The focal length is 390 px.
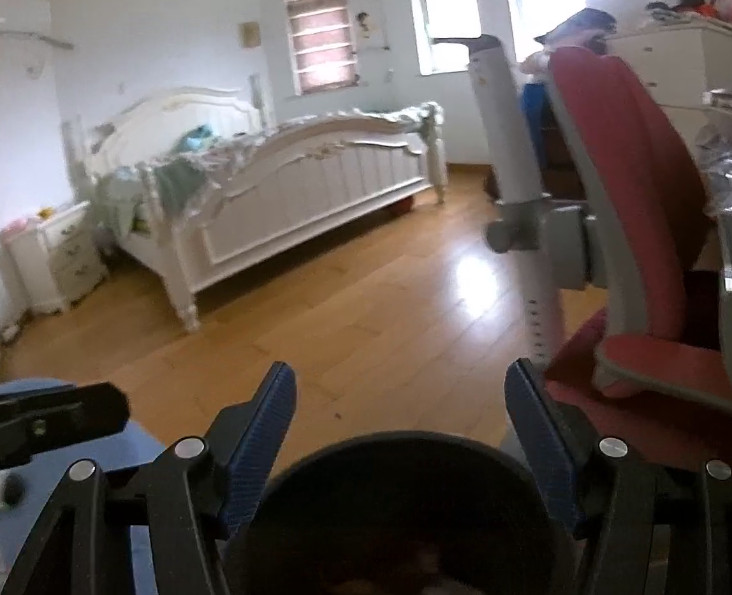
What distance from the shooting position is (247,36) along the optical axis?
3.323 m

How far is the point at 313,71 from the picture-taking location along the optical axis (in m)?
3.706

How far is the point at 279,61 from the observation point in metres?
3.583

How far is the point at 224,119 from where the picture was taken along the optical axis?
339.3 centimetres

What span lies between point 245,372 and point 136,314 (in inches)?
39.62

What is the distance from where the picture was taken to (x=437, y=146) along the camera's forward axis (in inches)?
99.80

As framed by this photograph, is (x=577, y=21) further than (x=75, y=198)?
No

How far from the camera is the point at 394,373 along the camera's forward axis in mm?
1187

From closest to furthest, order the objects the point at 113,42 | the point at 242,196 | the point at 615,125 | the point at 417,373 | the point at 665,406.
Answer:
the point at 615,125, the point at 665,406, the point at 417,373, the point at 242,196, the point at 113,42

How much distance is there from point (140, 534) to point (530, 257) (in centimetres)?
58.5

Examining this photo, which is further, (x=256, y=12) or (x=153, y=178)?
(x=256, y=12)

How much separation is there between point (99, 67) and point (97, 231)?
149.7 cm

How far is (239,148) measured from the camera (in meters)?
1.531

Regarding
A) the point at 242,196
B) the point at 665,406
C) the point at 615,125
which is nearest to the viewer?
the point at 615,125

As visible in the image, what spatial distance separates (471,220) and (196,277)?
1619 millimetres

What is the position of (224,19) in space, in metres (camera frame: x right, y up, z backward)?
(-1.503, 2.764, -3.085)

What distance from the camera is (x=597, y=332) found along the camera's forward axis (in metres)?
0.469

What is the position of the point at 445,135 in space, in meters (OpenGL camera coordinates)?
(0.739, 1.533, -3.472)

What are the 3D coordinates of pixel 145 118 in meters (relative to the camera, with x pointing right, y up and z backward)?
(-2.002, 1.546, -2.860)

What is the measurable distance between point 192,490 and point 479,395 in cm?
105.6

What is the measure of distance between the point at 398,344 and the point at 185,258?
933 mm

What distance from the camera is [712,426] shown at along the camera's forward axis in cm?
27.0

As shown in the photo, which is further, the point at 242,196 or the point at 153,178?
the point at 242,196
